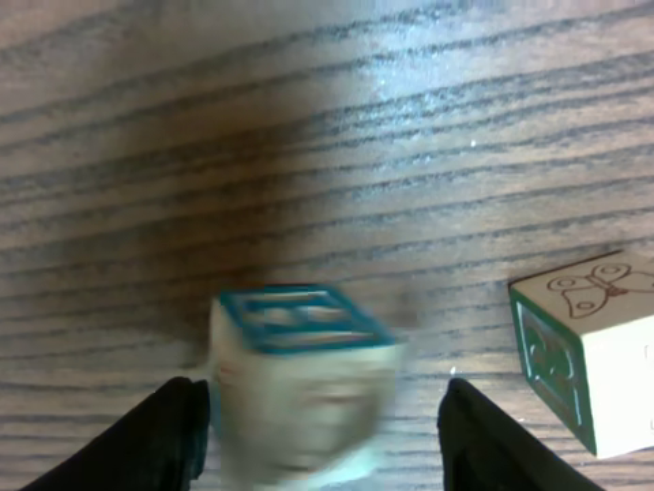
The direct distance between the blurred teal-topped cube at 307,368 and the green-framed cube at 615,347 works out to 2.3 inches.
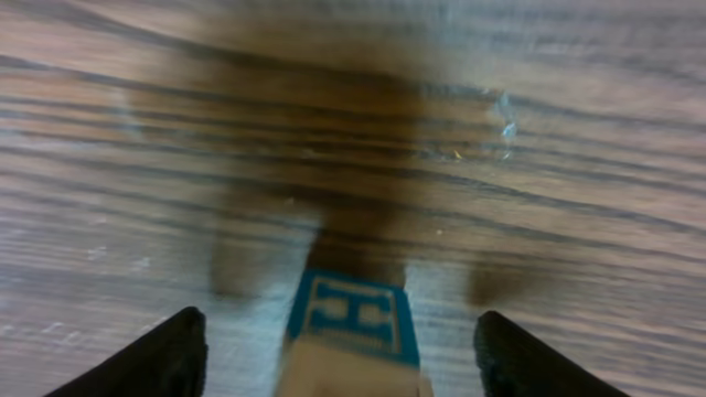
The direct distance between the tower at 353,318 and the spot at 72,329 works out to 3.7 inches.
